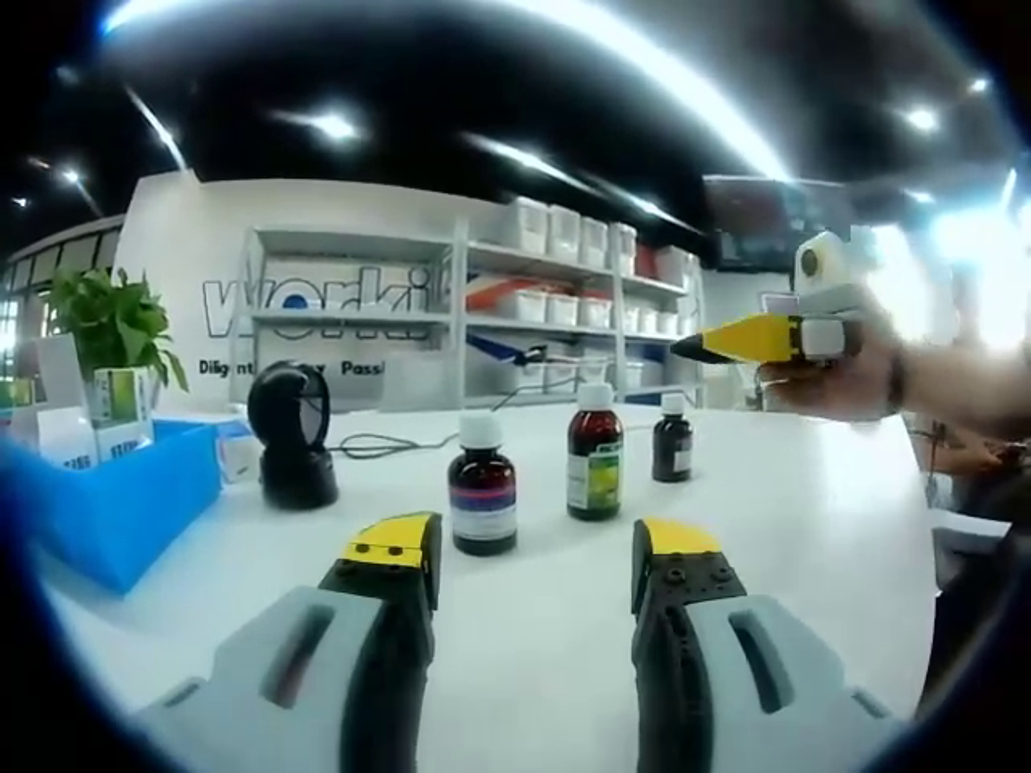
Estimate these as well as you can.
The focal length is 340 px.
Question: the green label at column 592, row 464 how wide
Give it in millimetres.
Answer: Probably around 44mm.

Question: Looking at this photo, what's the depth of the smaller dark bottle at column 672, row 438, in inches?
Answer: Depth: 14in.

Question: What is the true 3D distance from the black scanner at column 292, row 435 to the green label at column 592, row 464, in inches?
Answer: About 11in apart.

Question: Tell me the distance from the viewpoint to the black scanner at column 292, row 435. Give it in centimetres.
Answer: I'd say 26cm.

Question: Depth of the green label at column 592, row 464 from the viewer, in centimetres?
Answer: It's 27cm away.

